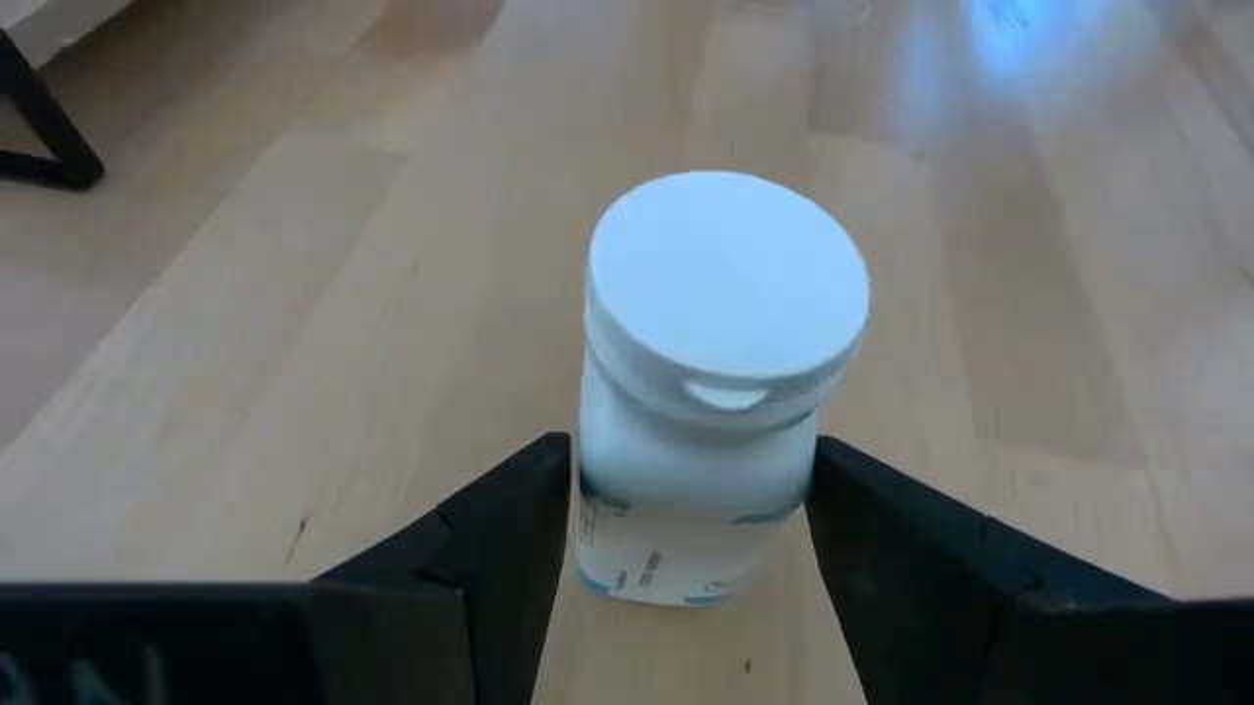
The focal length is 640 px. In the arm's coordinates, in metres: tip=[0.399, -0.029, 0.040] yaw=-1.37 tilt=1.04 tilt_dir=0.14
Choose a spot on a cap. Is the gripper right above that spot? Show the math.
Cap: pixel (729, 271)
Spot straight below the gripper: (691, 469)
Error right in the image ≈ -0.001 m
Error up in the image ≈ 0.008 m
Image right, in the arm's axes = (cos(yaw), sin(yaw)) = (cos(-1.37), sin(-1.37)) = (0.199, -0.980)
Image up, in the arm's axes = (-sin(yaw), cos(yaw)) = (0.980, 0.199)
Move = error right · image right + error up · image up = -0.001 · (0.199, -0.980) + 0.008 · (0.980, 0.199) = (0.008, 0.003) m
New position = tip + move = (0.399, -0.029) + (0.008, 0.003) = (0.407, -0.026) m
Distance to move = √(0.008² + 0.003²) = 0.009 m
Lined up (within 0.02 m)? 0.009 < 0.02, so yes
